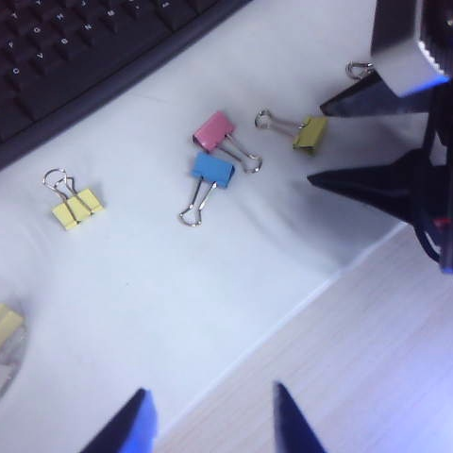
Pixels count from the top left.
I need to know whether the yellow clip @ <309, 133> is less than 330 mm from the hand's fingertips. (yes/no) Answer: yes
